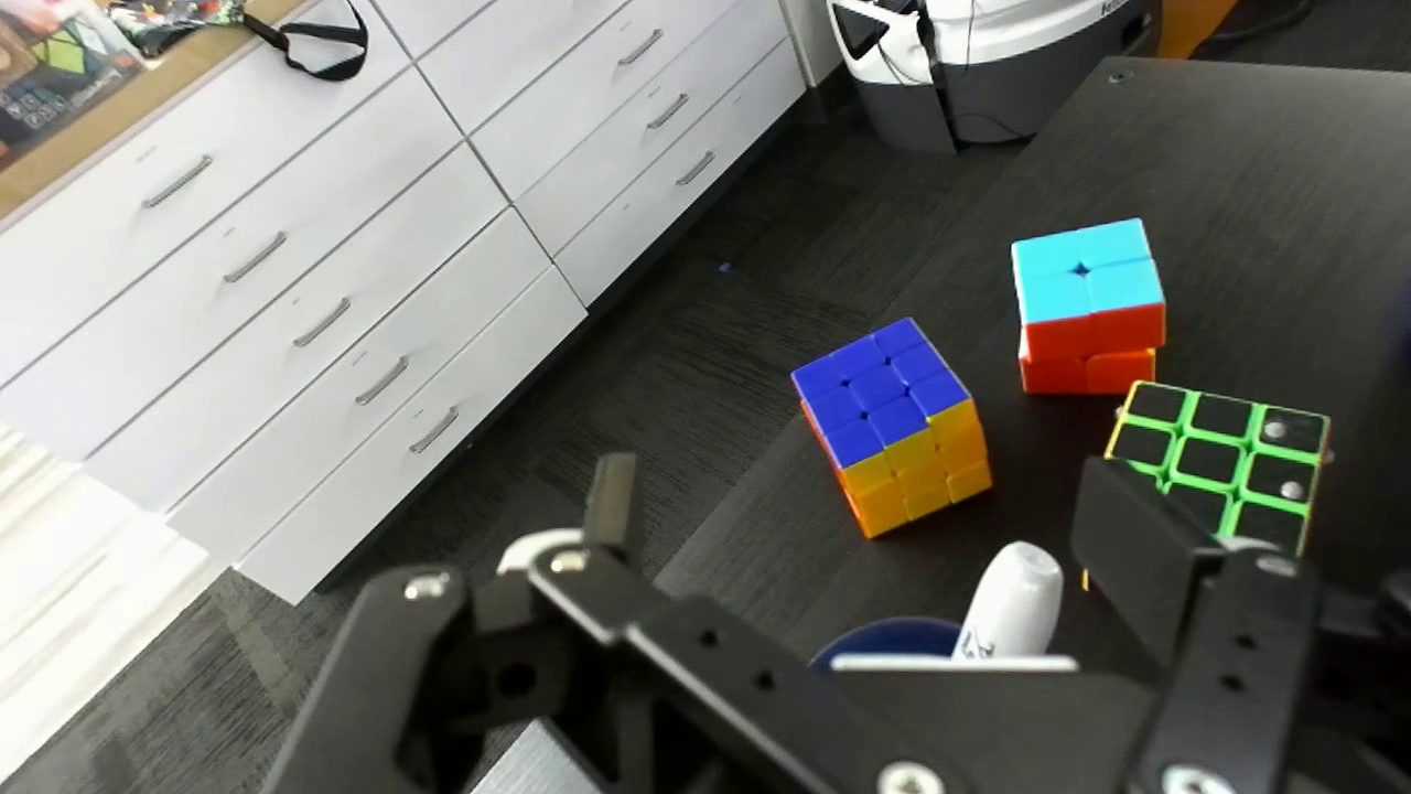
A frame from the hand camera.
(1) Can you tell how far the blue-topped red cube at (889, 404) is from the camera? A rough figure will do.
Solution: 0.33 metres, roughly.
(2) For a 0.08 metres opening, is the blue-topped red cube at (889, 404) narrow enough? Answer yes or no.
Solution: yes
